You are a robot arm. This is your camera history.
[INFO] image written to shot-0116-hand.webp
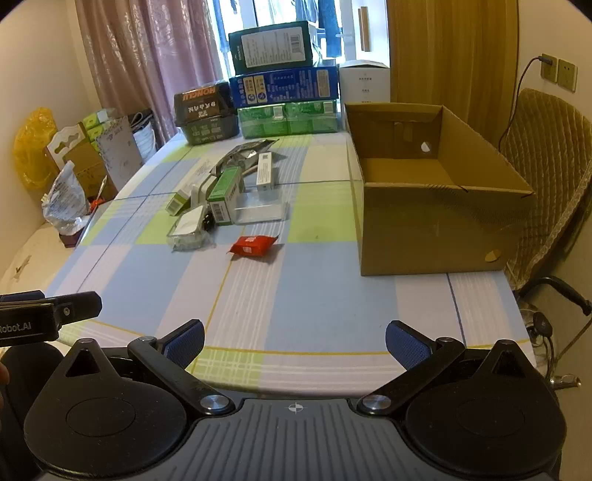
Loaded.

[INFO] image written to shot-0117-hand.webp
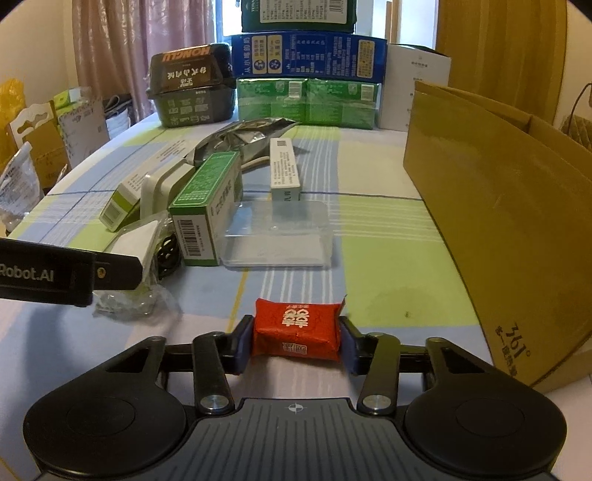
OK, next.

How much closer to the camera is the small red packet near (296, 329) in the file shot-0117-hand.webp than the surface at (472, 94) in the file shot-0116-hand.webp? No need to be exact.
0.57 m

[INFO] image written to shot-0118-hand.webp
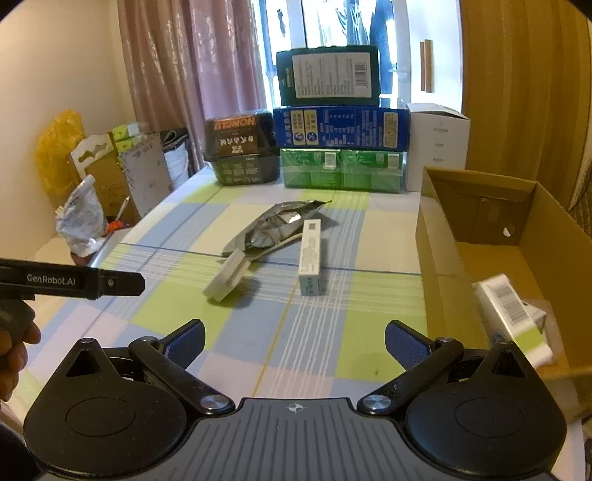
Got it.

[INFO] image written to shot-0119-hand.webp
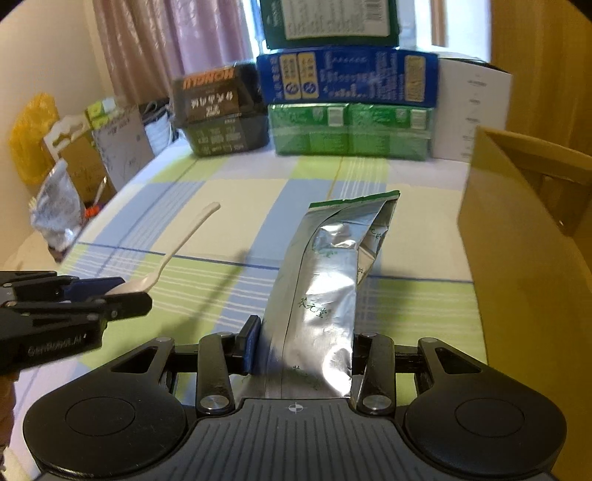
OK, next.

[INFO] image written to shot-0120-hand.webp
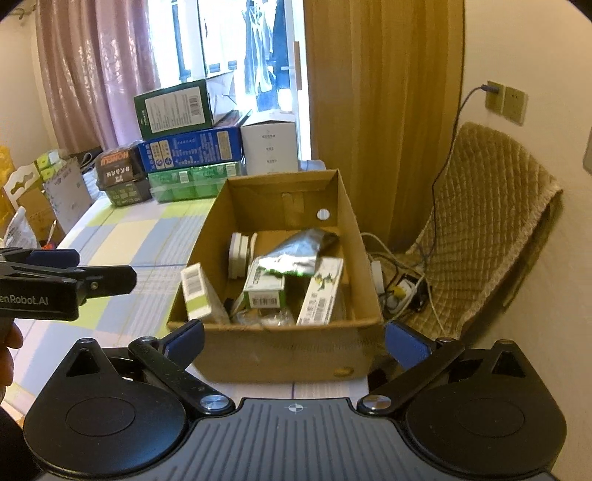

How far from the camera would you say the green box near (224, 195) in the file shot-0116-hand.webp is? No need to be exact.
0.43 m

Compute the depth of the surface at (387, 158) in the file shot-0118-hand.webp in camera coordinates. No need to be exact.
0.52 m

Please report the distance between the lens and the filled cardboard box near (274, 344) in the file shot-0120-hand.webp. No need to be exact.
0.27 m

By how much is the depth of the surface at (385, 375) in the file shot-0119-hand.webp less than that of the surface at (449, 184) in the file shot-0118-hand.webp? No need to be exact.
0.29 m

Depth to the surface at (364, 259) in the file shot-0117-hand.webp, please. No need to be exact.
0.23 m

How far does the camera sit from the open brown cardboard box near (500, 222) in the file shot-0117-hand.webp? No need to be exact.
0.15 m

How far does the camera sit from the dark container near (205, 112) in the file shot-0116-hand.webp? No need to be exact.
0.68 m

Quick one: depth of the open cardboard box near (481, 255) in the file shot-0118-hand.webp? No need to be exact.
0.38 m

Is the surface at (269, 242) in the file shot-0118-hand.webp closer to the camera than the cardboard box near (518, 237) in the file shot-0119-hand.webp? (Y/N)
N

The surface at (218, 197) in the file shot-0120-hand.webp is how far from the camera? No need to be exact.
0.45 m

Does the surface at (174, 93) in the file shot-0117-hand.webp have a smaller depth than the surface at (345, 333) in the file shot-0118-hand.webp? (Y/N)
N

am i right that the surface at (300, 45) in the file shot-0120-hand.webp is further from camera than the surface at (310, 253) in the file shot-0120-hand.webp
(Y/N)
Y

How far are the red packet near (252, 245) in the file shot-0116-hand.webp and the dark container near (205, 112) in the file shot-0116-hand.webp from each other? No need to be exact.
0.53 m

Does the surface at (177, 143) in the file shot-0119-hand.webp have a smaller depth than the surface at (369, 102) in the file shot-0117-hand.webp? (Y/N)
N

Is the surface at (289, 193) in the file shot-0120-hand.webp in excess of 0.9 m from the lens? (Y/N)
N

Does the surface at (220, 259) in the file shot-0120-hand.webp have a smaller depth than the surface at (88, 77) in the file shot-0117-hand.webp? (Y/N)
Y

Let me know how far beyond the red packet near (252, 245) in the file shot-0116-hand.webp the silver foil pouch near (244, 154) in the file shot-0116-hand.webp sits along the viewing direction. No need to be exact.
0.19 m

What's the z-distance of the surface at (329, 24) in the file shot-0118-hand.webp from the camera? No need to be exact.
1.53 m

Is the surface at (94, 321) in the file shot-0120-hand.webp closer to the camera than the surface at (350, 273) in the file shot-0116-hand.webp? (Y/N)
N

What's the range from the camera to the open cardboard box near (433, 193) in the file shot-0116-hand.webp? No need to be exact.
0.25 m

